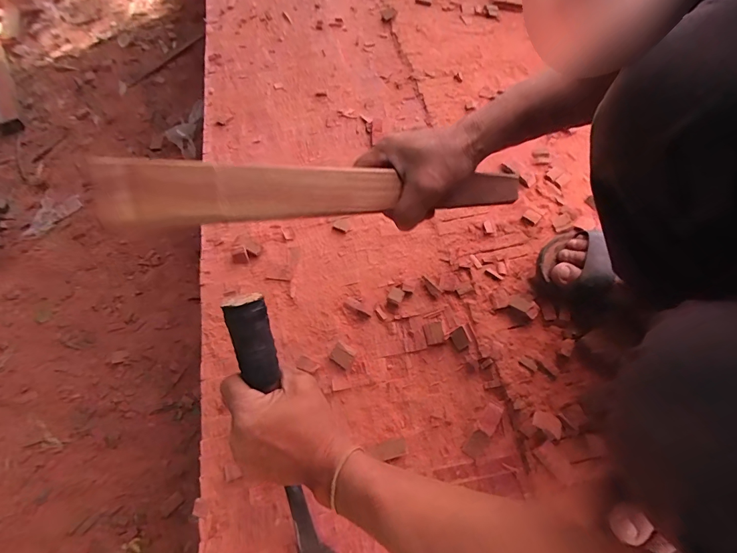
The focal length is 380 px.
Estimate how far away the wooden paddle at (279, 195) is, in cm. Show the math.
Edges: (91, 184), (511, 203)
Actual size ≈ 39.4 cm
Size in pixels = √((511 - 91)² + (203 - 184)²) = 420 px
Depth = focal length × actual size / size in pixels = 380 × 39.4 / 420 = 35.6 cm
